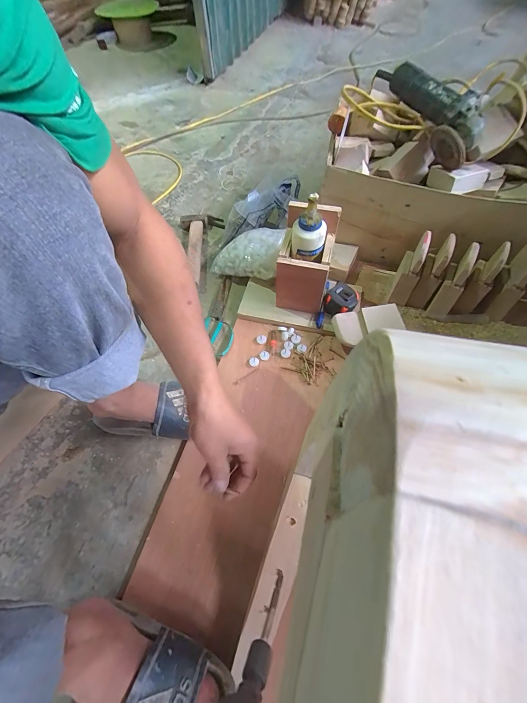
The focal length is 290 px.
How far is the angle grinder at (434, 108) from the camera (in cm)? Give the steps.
Opposite edges: (402, 63), (469, 159)
Physical span: about 25.9 cm
Apparent span = sqrt((469 - 402)^2 + (159 - 63)^2) = 117 px
Depth = focal length * physical span / apparent span = 290 * 25.9 / 117 = 64.2 cm
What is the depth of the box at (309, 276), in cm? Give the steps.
Opposite edges: (319, 204), (297, 311)
Physical span: about 22.0 cm
Apparent span = sqrt((319 - 297)^2 + (311 - 204)^2) = 109 px
Depth = focal length * physical span / apparent span = 290 * 22.0 / 109 = 58.5 cm
